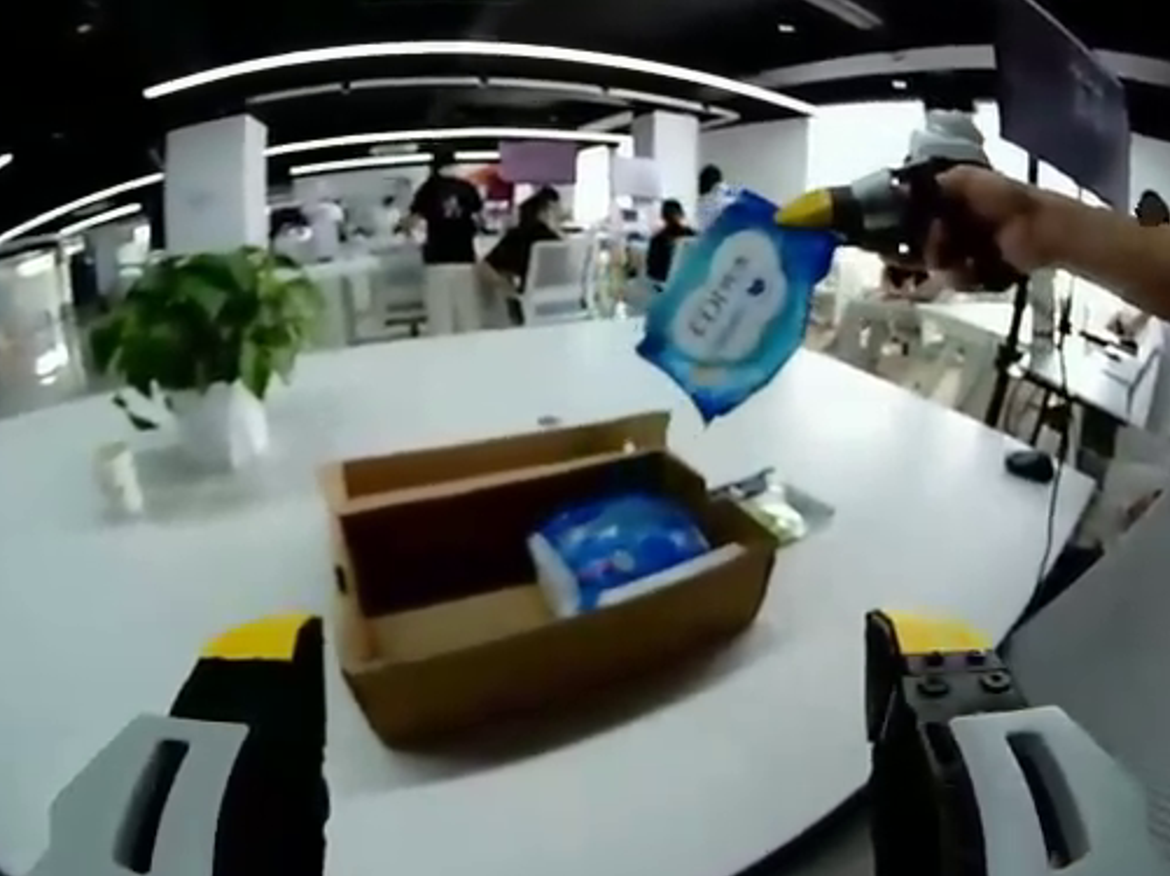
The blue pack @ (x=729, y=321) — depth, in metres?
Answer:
0.369 m
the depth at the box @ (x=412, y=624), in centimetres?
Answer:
33.8 cm
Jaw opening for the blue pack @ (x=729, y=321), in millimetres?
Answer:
111 mm
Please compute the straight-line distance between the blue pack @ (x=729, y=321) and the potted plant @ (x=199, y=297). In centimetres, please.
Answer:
52.9 cm
